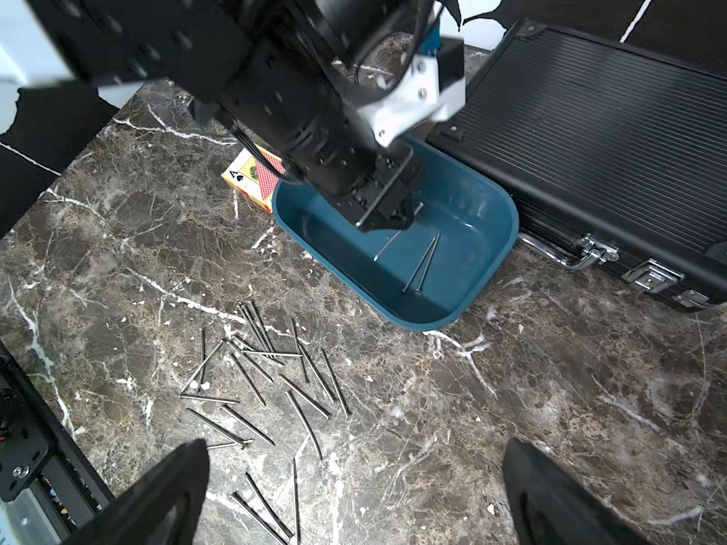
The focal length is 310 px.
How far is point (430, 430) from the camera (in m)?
0.298
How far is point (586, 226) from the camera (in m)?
0.282
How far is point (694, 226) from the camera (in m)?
0.255
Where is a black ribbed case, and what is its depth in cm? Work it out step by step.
Pixel: (639, 150)
Edges: (570, 252), (666, 58)
Span in the image = √((666 - 570)² + (252 - 58)²) = 216 px
True span ≈ 20.8 cm
Depth = focal length · true span / span in the image = 310 · 20.8 / 216 = 29.9 cm
